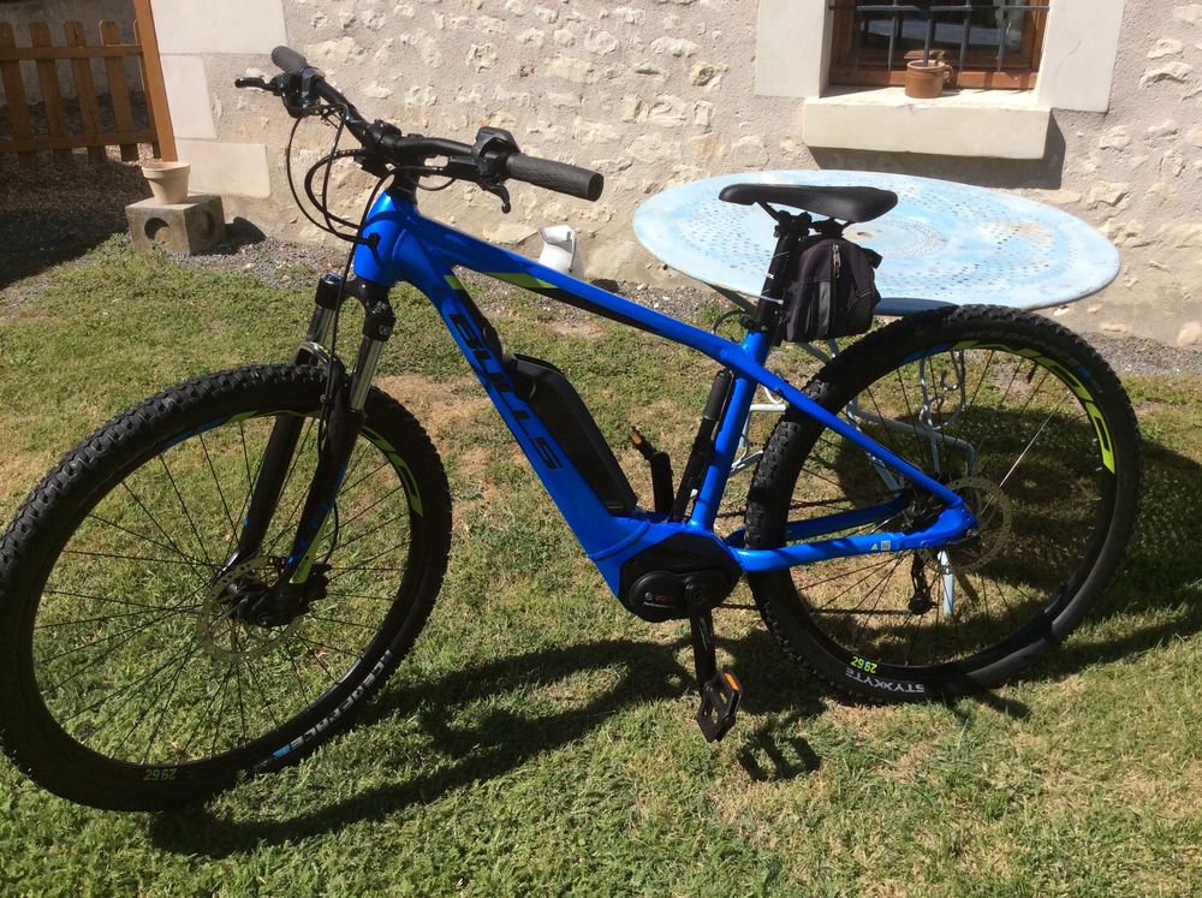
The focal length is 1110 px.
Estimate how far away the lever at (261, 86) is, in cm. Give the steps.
Endpoints: (234, 86), (280, 86)
Actual size ~ 6.6 cm
Size in pixels = 280 - 234 = 46 px
Depth = focal length * actual size / size in pixels = 1110 * 6.6 / 46 = 159.3 cm
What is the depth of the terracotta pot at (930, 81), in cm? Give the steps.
Endpoints: (904, 75), (951, 75)
Actual size ~ 16.0 cm
Size in pixels = 951 - 904 = 47 px
Depth = focal length * actual size / size in pixels = 1110 * 16.0 / 47 = 377.9 cm
